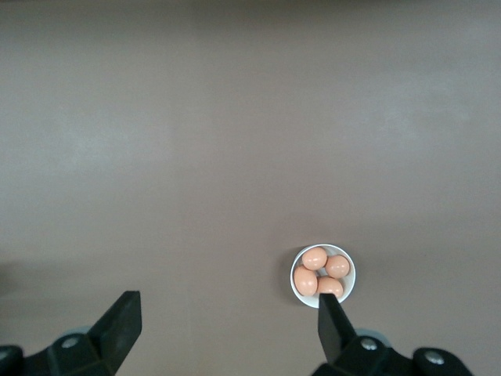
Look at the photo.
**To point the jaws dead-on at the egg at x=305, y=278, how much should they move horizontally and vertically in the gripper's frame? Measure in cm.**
Shift 10.9 cm to the right and 14.2 cm down.

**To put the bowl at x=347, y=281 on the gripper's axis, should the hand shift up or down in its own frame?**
Shift down.

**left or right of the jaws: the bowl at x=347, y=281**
Should be right.

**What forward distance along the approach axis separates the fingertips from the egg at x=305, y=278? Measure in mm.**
That'd be 362 mm.

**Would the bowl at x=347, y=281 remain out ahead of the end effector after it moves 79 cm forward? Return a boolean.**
false

